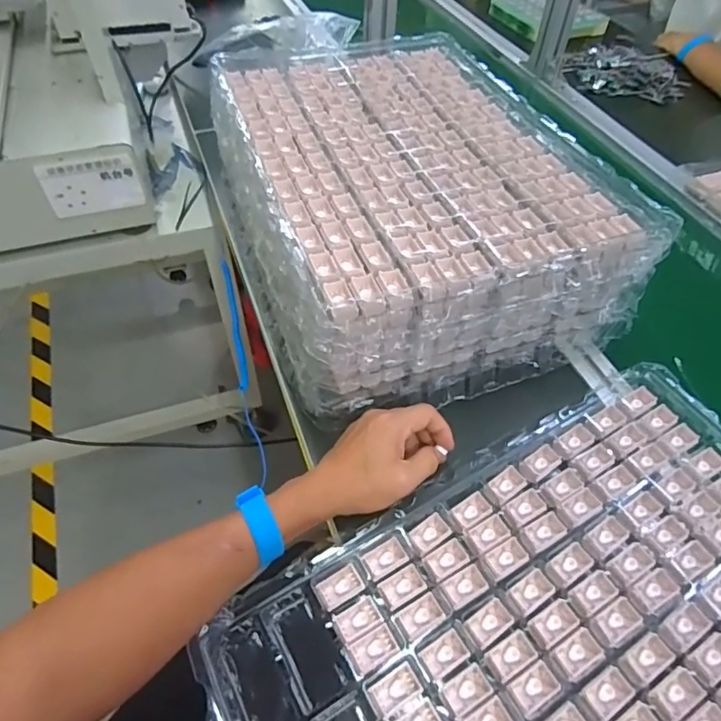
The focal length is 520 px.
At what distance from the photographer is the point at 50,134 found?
0.692 metres

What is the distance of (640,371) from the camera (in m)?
0.521

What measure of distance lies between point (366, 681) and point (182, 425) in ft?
3.168

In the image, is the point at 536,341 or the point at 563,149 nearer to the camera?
the point at 536,341

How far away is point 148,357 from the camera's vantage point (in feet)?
4.716

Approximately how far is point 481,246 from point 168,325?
1393mm

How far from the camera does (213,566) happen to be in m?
0.361

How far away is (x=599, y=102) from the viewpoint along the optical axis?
97.4cm

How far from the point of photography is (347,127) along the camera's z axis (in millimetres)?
613

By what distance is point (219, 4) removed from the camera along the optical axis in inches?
49.36

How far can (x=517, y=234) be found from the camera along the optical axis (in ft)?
1.582

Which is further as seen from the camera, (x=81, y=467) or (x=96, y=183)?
(x=81, y=467)

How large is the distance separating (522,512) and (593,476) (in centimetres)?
8.0

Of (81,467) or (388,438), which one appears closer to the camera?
(388,438)

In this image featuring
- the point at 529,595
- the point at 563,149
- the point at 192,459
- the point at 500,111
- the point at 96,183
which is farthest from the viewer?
the point at 192,459

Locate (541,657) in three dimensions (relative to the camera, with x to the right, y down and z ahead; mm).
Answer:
(133, 218, 379)

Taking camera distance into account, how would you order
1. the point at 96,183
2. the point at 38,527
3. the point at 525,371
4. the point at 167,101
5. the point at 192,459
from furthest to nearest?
the point at 192,459 > the point at 38,527 > the point at 167,101 > the point at 96,183 > the point at 525,371

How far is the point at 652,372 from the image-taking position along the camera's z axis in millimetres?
522

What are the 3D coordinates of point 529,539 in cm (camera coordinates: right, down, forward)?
(14.2, 15.0, 43.5)

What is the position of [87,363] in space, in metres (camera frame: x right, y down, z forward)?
(-0.756, 0.009, 1.435)

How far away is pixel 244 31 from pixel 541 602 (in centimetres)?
105.2

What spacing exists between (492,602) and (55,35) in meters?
1.049

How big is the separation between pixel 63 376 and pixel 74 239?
0.791 m
